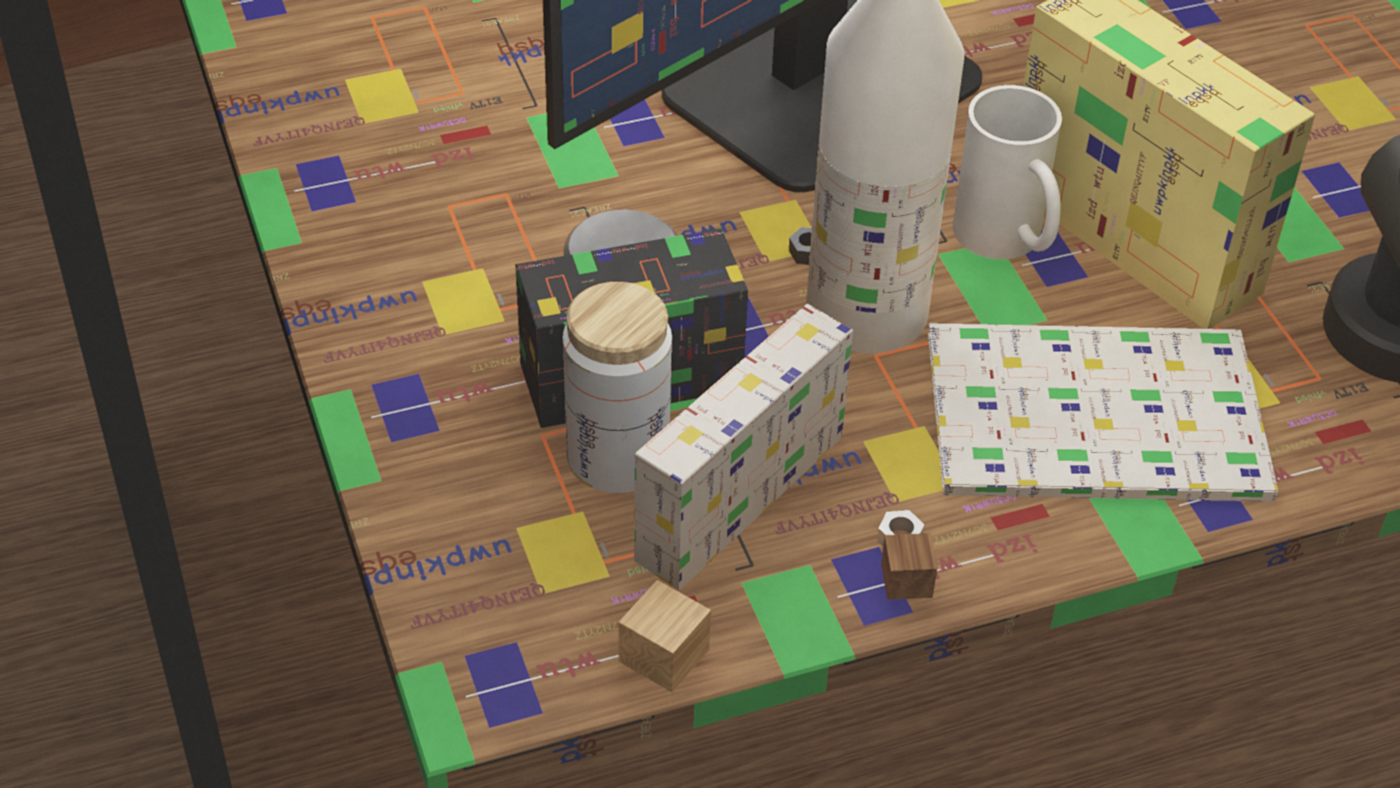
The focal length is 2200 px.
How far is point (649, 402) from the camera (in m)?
1.392
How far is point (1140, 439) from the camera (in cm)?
148.3
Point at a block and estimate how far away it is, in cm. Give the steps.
Location: (664, 635)
Edge pixels: (641, 674), (686, 596)
Size in pixels = √((686 − 641)² + (674 − 596)²) = 90 px
Actual size ≈ 5.5 cm
Distance = focal length × actual size / size in pixels = 2200 × 5.5 / 90 = 134.4 cm
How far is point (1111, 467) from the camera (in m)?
1.465
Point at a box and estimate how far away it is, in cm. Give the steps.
Location: (1167, 152)
Edge pixels: (1026, 71), (1280, 234)
Size in pixels = √((1280 − 1026)² + (234 − 71)²) = 302 px
Actual size ≈ 21.5 cm
Distance = focal length × actual size / size in pixels = 2200 × 21.5 / 302 = 156.6 cm
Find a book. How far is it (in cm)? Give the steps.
Location: (1098, 413)
Edge pixels: (935, 409), (1260, 415)
Size in pixels = √((1260 − 935)² + (415 − 409)²) = 325 px
Actual size ≈ 22.2 cm
Distance = focal length × actual size / size in pixels = 2200 × 22.2 / 325 = 150.3 cm
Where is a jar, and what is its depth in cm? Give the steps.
Location: (614, 381)
Edge pixels: (565, 387), (670, 387)
Size in pixels = 670 − 565 = 105 px
Actual size ≈ 6.6 cm
Distance = focal length × actual size / size in pixels = 2200 × 6.6 / 105 = 138.3 cm
